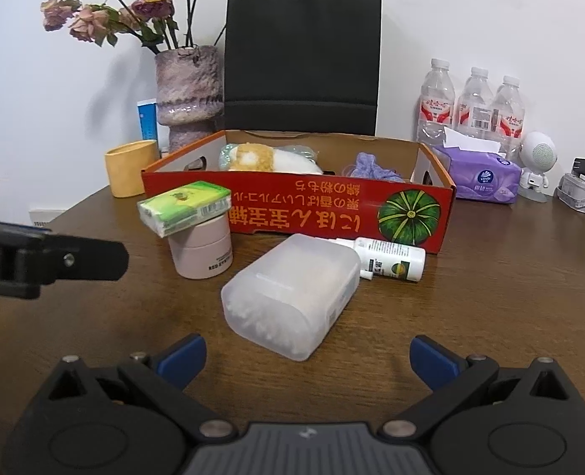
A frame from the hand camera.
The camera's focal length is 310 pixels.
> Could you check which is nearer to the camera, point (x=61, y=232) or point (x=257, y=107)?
point (x=61, y=232)
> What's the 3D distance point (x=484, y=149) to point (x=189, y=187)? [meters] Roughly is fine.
0.46
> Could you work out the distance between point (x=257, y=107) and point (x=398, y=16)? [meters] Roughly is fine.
0.33
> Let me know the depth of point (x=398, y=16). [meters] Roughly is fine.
0.46
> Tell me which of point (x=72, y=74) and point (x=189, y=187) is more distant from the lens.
point (x=72, y=74)
